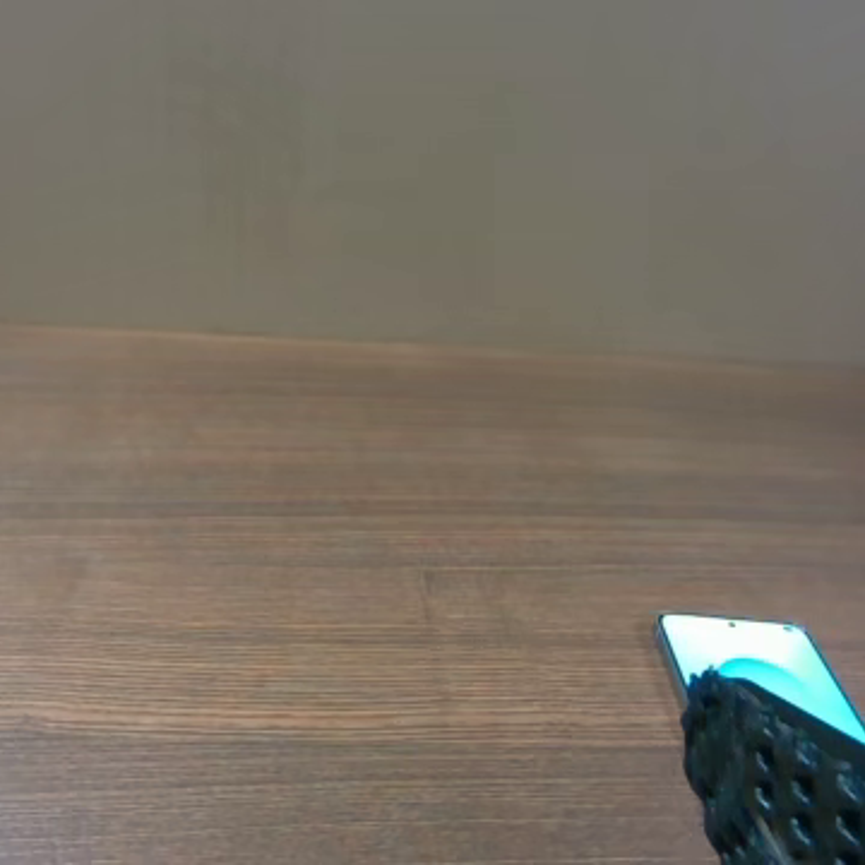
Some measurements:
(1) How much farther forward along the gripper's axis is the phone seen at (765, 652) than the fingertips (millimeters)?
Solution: 192 mm
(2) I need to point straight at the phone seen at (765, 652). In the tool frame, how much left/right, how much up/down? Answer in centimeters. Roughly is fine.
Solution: 18 cm to the right; 16 cm down
